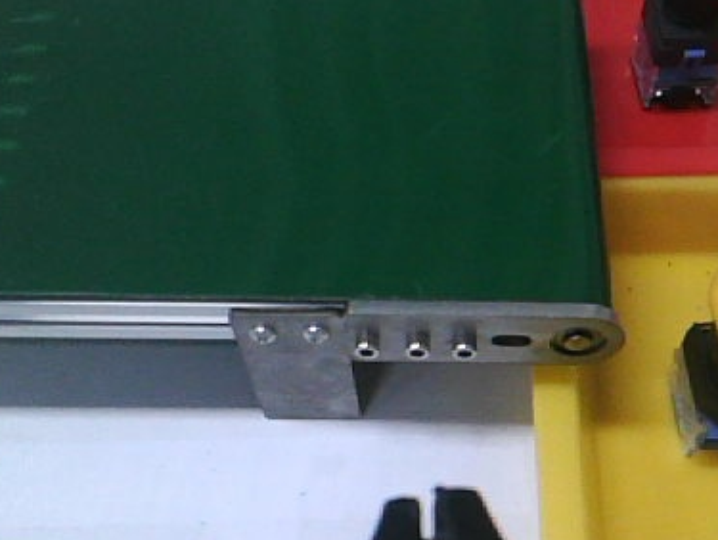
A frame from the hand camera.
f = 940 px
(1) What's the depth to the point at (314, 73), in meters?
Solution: That's 0.323 m.
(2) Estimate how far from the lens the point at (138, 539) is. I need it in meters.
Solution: The depth is 0.310 m.
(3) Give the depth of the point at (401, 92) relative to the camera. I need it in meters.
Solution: Roughly 0.316 m from the viewpoint.
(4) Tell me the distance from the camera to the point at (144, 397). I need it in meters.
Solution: The camera is 0.339 m from the point at (144, 397).
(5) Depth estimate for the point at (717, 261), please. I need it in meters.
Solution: Approximately 0.353 m.
